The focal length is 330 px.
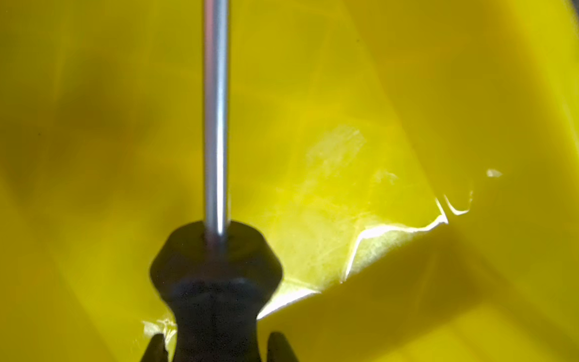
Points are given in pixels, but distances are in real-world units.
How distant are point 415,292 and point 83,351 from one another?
146mm

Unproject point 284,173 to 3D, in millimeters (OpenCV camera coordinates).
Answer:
(-4, -3, 143)

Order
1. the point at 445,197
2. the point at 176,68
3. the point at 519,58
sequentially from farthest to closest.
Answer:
the point at 445,197 > the point at 176,68 > the point at 519,58

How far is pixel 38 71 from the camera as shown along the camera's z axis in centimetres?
11.8

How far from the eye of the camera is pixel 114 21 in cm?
12.0

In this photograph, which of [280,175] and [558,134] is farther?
[280,175]

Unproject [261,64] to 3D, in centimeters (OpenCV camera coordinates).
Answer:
(-1.2, -4.4, 13.3)

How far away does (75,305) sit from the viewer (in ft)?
0.44

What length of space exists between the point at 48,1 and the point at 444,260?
19.4 cm

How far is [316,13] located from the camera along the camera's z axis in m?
0.13

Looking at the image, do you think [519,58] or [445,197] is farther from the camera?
[445,197]

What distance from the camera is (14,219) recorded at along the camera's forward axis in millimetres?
120

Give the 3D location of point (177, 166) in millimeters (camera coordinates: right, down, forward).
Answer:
(-48, -6, 134)

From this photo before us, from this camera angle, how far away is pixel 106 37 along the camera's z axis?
0.12 meters

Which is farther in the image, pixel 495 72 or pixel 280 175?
pixel 280 175

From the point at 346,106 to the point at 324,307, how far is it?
3.27 inches

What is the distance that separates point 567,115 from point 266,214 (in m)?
0.10

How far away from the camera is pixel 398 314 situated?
16.5 centimetres

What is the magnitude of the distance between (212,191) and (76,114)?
0.09 m

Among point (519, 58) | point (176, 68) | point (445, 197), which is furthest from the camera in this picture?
point (445, 197)

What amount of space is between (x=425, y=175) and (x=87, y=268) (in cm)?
14.9

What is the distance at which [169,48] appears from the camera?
12.6 centimetres

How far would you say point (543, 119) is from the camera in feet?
0.26
